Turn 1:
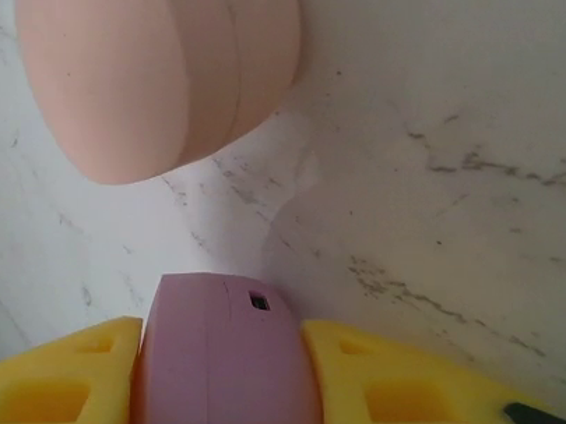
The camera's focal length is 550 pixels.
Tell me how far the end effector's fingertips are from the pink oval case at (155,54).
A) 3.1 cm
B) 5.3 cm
B

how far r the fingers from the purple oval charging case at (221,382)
2.0 cm

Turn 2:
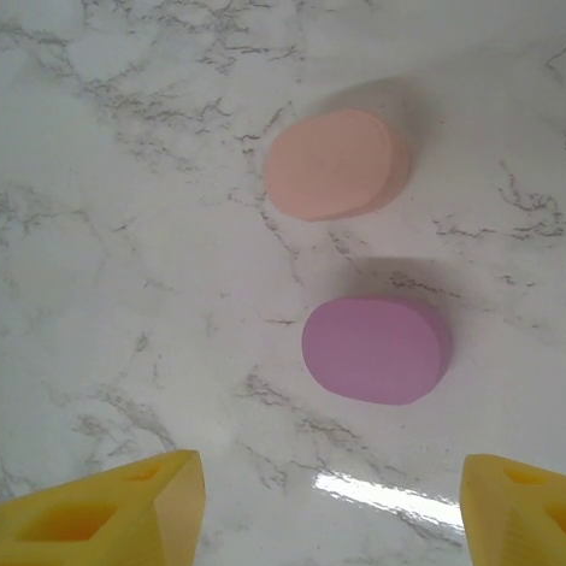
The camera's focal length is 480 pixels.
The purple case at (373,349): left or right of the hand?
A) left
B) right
B

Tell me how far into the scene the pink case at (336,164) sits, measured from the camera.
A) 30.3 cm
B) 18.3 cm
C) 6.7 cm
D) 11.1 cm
B

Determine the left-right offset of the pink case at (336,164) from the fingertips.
0.1 cm to the right

